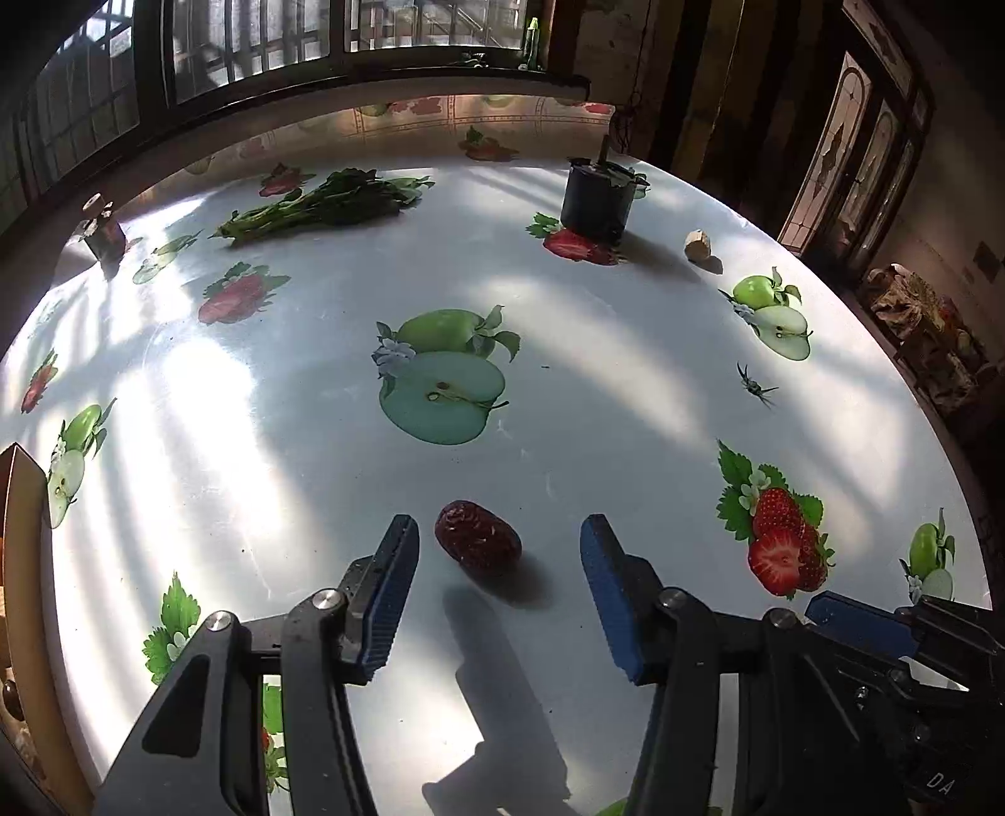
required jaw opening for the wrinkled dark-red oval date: 2.2 cm
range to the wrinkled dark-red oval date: 12.6 cm
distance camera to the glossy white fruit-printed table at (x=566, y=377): 19.3 cm
